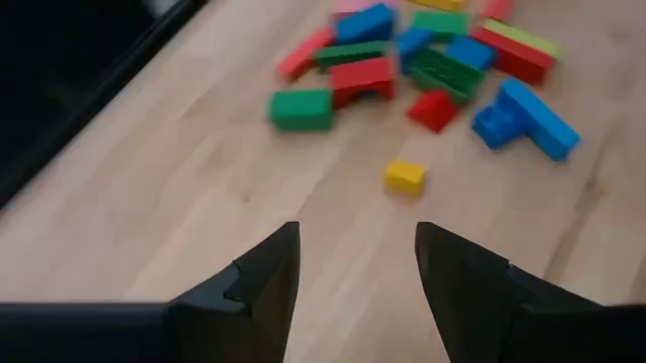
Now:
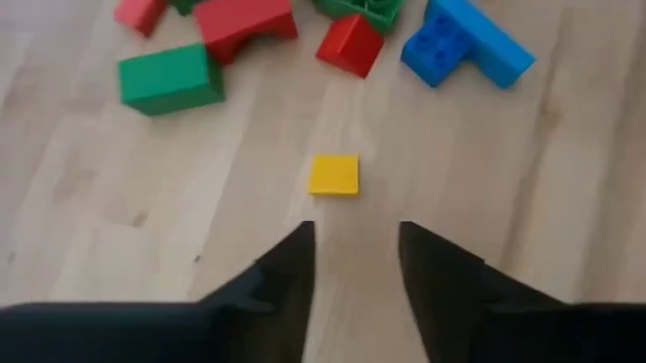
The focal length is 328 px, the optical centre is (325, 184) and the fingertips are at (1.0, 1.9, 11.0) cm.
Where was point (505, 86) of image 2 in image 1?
[555, 158]
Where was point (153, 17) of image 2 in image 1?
[301, 71]
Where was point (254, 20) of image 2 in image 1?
[367, 81]
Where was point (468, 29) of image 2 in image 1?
[525, 109]
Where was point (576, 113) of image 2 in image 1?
[619, 193]
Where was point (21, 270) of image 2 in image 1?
[157, 215]
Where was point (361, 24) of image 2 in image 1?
[444, 97]
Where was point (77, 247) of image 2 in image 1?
[198, 206]
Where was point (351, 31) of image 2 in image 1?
[435, 101]
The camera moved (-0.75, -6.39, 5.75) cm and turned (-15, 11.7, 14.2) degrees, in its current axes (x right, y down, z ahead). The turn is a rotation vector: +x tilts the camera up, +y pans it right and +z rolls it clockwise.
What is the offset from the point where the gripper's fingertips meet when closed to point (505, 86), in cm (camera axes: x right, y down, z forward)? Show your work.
Same point in image 1: (555, 158)
Lens distortion: small
Corrected for the turn = (555, 158) rotated by (15, -11.7, -14.2) degrees = (457, 29)
Disparity in y = 29 - 86 = -57 px
Pixels from centre = 29 - 184 = -155 px
Depth = (focal length × move down - pixels from centre × move ahead) / disparity = (328 × (-6.39) - (-155) × 5.75) / (-57) = (-2095.92 - (-891.25)) / (-57) = -1204.67 / (-57) = 21.1 cm
Right of the camera = (x - centre x) × depth / focal length = (505 - 325) × 21.1 / 328 = 11.6 cm
Down from the camera = (y - centre y) × depth / focal length = (86 - 184) × 21.1 / 328 = -6.3 cm
Offset = (right, down, depth) - fingertips = (11.6, -6.3, 21.1) - (1.0, 1.9, 11.0) = (10.6, -8.2, 10.1) cm
If I closed now, would that point be between the fingertips? no
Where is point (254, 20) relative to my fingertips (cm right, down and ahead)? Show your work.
Same point in image 1: (367, 81)
Lens distortion: small
Corrected for the turn = (367, 81) rotated by (15, -11.7, -14.2) degrees = (259, -24)
Disparity in y = -24 - 20 = -44 px
Pixels from centre = -24 - 184 = -208 px
Depth = (focal length × move down - pixels from centre × move ahead) / disparity = (328 × (-6.39) - (-208) × 5.75) / (-44) = (-2095.92 - (-1196)) / (-44) = -899.92 / (-44) = 20.5 cm
Right of the camera ≈ -4.5 cm
Down from the camera ≈ -10.4 cm
Offset = (right, down, depth) - fingertips = (-4.5, -10.4, 20.5) - (1.0, 1.9, 11.0) = (-5.5, -12.3, 9.5) cm
If I closed now, would that point be between the fingertips? no
